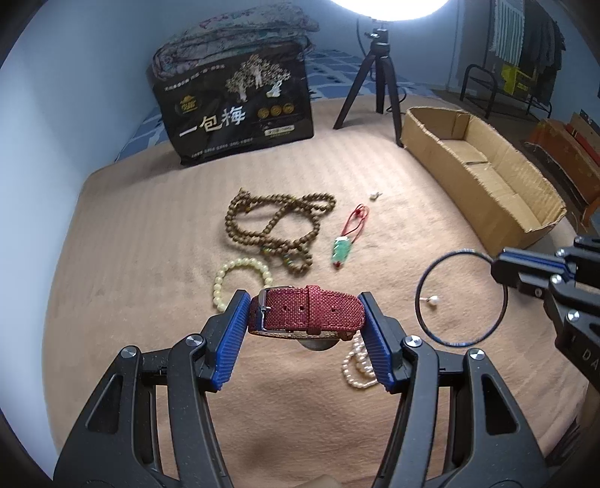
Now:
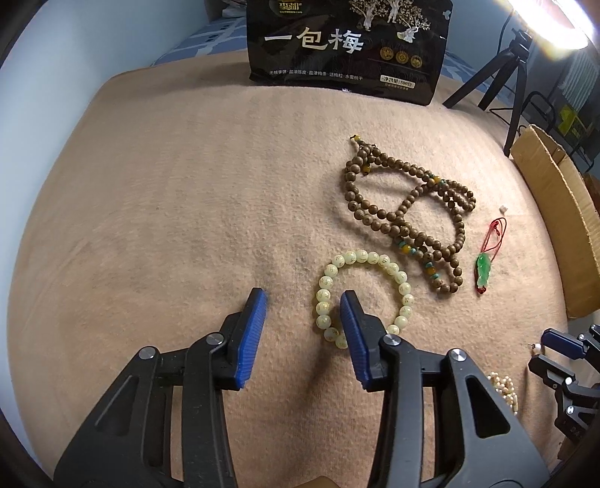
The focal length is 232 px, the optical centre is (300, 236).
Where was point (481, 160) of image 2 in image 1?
[357, 164]
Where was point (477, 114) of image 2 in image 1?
[372, 120]
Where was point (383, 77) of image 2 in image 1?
[267, 132]
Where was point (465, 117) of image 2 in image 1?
[353, 130]
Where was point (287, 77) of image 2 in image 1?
[204, 155]
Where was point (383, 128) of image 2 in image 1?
[265, 173]
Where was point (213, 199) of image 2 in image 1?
[164, 249]
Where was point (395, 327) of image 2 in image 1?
hidden
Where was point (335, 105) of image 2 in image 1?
[233, 168]
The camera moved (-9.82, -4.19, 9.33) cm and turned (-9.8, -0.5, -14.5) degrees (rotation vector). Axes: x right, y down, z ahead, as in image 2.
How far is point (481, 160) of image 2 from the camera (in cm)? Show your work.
In image 1: (357, 164)
Lens distortion: too large to triangulate
Estimated depth ≈ 19.9 cm
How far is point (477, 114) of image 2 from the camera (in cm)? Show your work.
In image 1: (372, 120)
Lens distortion: too large to triangulate
Estimated depth ≈ 26.4 cm
